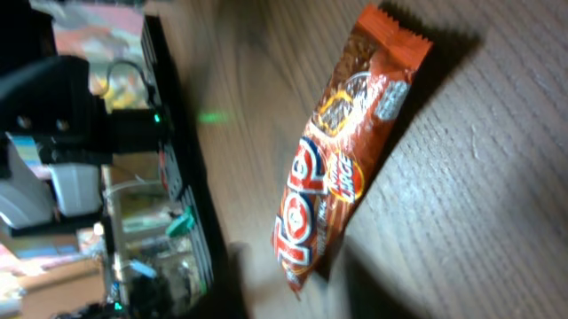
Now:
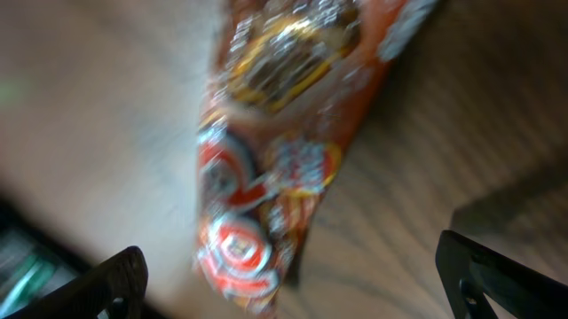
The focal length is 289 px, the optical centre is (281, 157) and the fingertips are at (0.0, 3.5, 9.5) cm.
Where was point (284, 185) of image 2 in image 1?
[332, 186]
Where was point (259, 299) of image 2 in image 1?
[293, 267]
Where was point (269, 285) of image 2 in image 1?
[302, 259]
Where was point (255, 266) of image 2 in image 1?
[299, 237]
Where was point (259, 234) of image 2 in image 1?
[308, 214]
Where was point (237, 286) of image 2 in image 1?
[286, 248]
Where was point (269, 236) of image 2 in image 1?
[314, 219]
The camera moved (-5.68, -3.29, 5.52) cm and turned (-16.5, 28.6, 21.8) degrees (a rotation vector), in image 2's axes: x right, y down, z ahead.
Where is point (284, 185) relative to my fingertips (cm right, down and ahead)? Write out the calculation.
Match in image 1: (332, 186)
Lens distortion: small
Corrected for the turn = (332, 186) rotated by (16.5, -28.6, -21.8) degrees = (177, 108)
Disparity in x = 177 - 284 = -107 px
Pixels from centre = 177 - 281 = -104 px
Depth = (focal length * move right - pixels from centre * move ahead) / disparity = (289 * (-5.68) - (-104) * 5.52) / (-107) = (-1641.52 - (-574.08)) / (-107) = -1067.44 / (-107) = 10.0 cm
Right of the camera = (x - centre x) * depth / focal length = (284 - 281) * 10.0 / 289 = 0.1 cm
Down from the camera = (y - centre y) * depth / focal length = (185 - 157) * 10.0 / 289 = 1.0 cm
From the fingertips = (right, down, depth) - fingertips = (0.1, 1.0, 10.0) - (0.0, 3.5, 9.5) = (0.1, -2.5, 0.5) cm
Between the fingers? no
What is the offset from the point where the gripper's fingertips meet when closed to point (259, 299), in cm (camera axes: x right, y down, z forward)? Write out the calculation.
Match in image 1: (293, 267)
Lens distortion: small
Corrected for the turn = (293, 267) rotated by (16.5, -28.6, -21.8) degrees = (173, 200)
Disparity in y = 200 - 299 = -99 px
Pixels from centre = 200 - 157 = 43 px
Depth = (focal length * move down - pixels from centre * move ahead) / disparity = (289 * (-3.29) - 43 * 5.52) / (-99) = (-950.81 - 237.36) / (-99) = -1188.17 / (-99) = 12.0 cm
Right of the camera = (x - centre x) * depth / focal length = (259 - 281) * 12.0 / 289 = -0.9 cm
Down from the camera = (y - centre y) * depth / focal length = (299 - 157) * 12.0 / 289 = 5.9 cm
From the fingertips = (right, down, depth) - fingertips = (-0.9, 5.9, 12.0) - (0.0, 3.5, 9.5) = (-0.9, 2.4, 2.5) cm
Between the fingers? no
